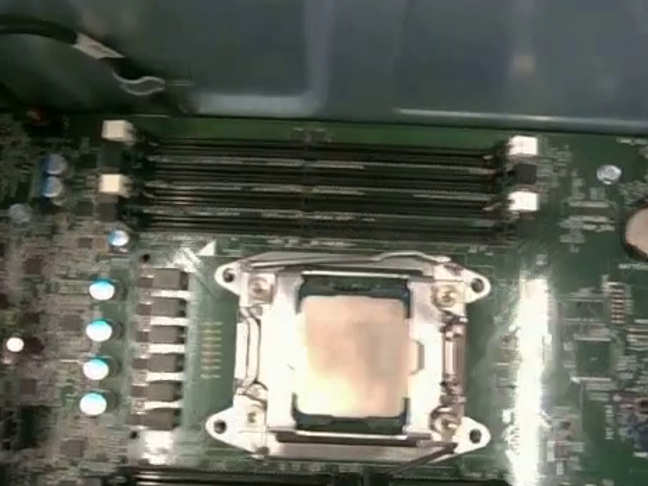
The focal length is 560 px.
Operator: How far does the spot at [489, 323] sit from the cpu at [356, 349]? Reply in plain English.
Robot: Just about 0.052 m.
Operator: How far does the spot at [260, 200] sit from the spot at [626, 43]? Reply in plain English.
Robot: About 0.129 m apart.
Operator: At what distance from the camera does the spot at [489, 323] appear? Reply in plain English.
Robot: 0.207 m, roughly.
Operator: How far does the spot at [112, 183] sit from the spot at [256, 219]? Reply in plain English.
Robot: That's roughly 0.052 m.
